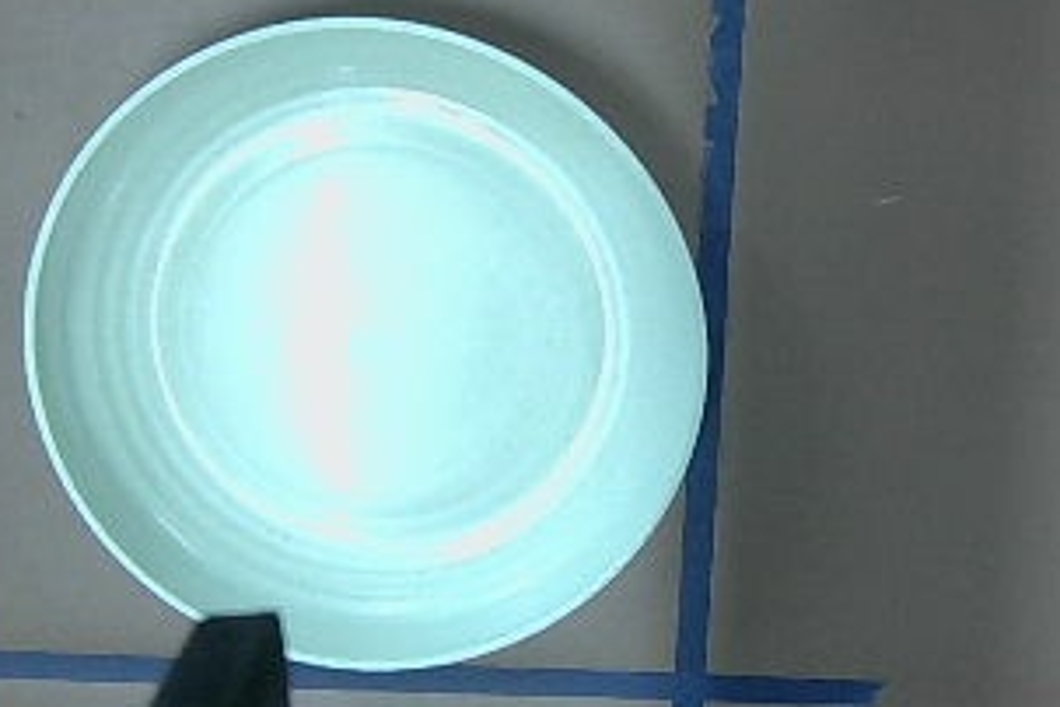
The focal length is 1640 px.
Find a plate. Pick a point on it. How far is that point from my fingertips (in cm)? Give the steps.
Where the fingertips would meet: pixel (775, 653), depth ≈ 15.9 cm
Plate: pixel (369, 330), depth ≈ 49.1 cm
Forward = object depth - fingertip depth = 49.1 - 15.9 = 33.2 cm
Right of the fingertips ≈ -9.8 cm
Down from the fingertips ≈ -1.6 cm
Total distance = √(forward² + right² + down²) = √(33.2² + (-9.8)² + (-1.6)²) = 34.7 cm
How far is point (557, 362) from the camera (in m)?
0.492
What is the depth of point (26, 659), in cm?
52.5
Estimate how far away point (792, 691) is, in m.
0.529
